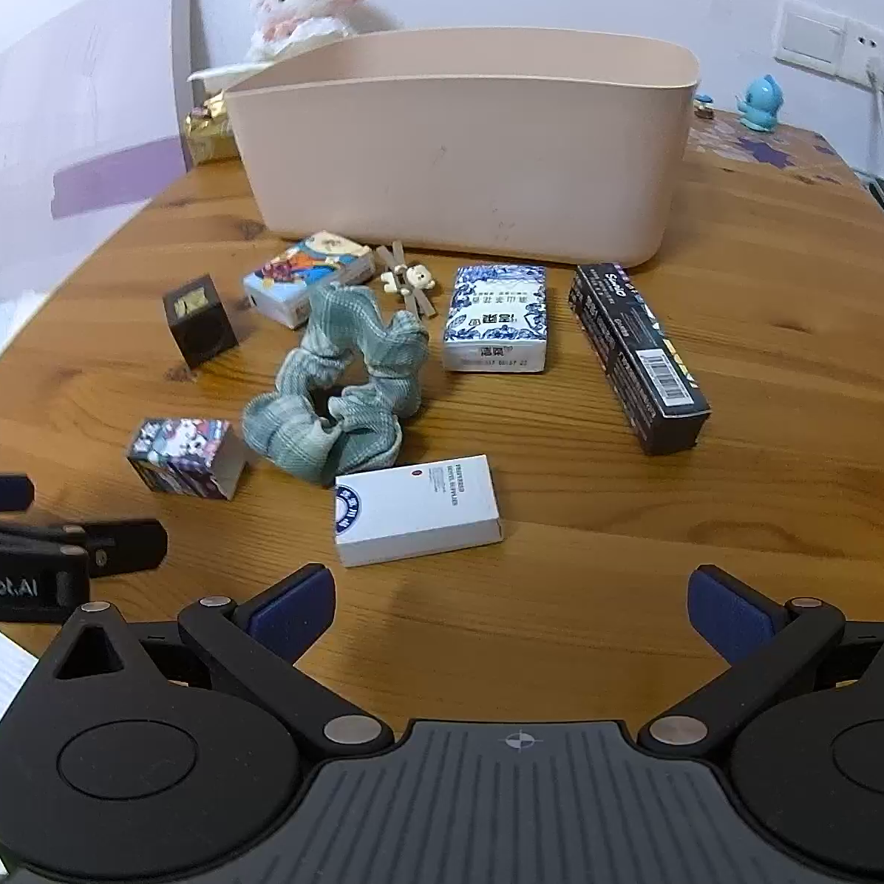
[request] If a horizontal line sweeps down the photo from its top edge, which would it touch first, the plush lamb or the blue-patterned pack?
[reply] the plush lamb
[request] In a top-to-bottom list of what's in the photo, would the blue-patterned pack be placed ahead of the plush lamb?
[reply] no
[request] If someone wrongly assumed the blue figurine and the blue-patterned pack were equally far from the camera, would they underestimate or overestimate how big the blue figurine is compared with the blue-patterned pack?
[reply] underestimate
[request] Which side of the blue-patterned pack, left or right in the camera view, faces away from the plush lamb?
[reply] right
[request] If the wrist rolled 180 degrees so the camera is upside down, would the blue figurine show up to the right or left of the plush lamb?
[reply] left
